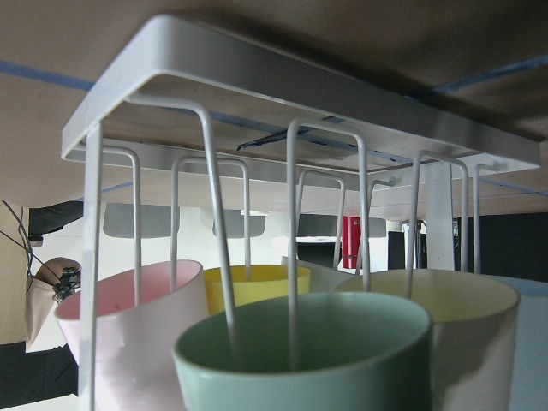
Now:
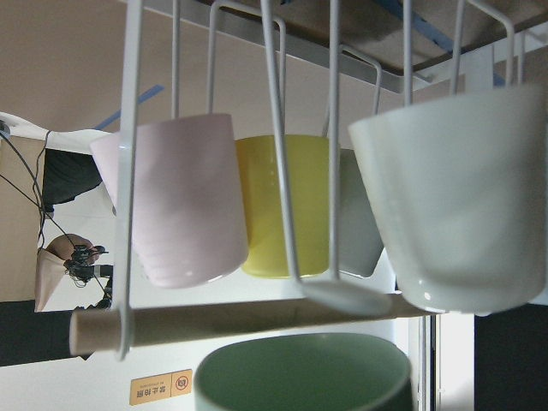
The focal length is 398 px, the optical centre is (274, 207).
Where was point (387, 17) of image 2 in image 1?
[343, 150]
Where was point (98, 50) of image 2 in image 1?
[68, 171]
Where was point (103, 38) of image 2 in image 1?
[71, 165]
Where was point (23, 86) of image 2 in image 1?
out of view
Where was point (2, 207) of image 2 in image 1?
out of view
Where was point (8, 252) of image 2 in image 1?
out of view
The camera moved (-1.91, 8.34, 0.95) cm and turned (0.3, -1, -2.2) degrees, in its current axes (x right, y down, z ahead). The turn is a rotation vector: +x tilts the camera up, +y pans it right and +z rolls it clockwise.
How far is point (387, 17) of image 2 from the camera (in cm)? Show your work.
Same point in image 1: (343, 150)
Lens distortion: small
Corrected for the turn = (343, 150) rotated by (-0.3, 1, 2.2) degrees = (352, 155)
Shift in y = 155 - 17 = 138 px
Pixels from centre = 155 - 207 = -52 px
Depth = (focal length * move down - pixels from centre * move ahead) / shift = (398 * 8.34 - (-52) * 0.95) / 138 = (3319.32 - (-49.4)) / 138 = 3368.72 / 138 = 24.4 cm
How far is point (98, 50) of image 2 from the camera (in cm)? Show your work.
Same point in image 1: (68, 171)
Lens distortion: small
Corrected for the turn = (68, 171) rotated by (-0.3, 1, 2.2) degrees = (78, 166)
Shift in y = 166 - 50 = 116 px
Pixels from centre = 166 - 207 = -41 px
Depth = (focal length * move down - pixels from centre * move ahead) / shift = (398 * 8.34 - (-41) * 0.95) / 116 = (3319.32 - (-38.95)) / 116 = 3358.27 / 116 = 29.0 cm
